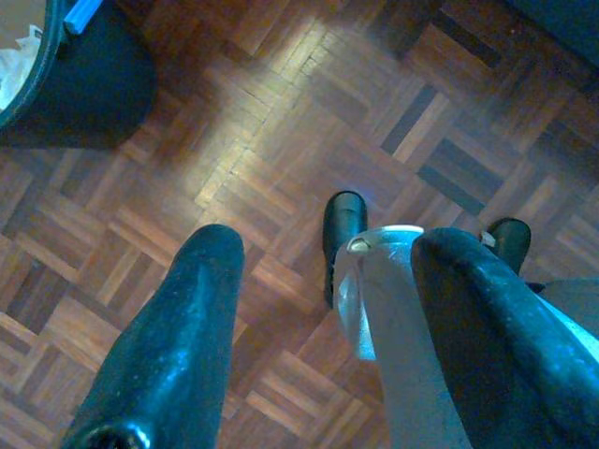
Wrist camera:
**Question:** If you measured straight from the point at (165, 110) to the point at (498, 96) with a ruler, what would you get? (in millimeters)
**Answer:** About 544 mm apart.

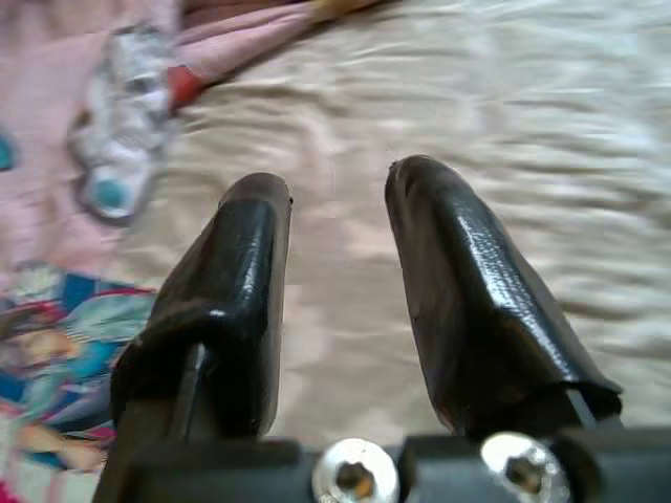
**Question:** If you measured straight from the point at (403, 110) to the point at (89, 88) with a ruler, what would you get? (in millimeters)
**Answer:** About 314 mm apart.

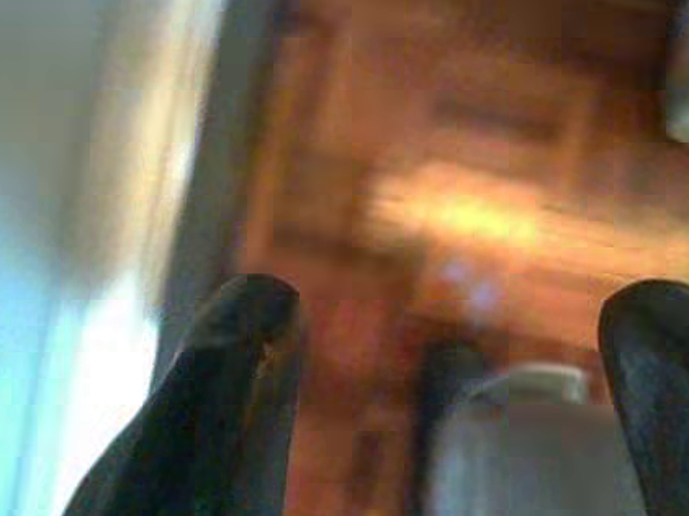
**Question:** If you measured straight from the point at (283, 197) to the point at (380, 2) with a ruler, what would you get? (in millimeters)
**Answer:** About 203 mm apart.

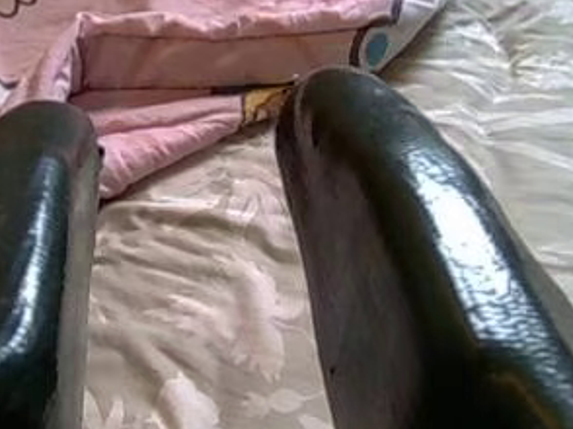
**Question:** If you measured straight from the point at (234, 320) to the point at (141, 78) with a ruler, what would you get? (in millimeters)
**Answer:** About 245 mm apart.

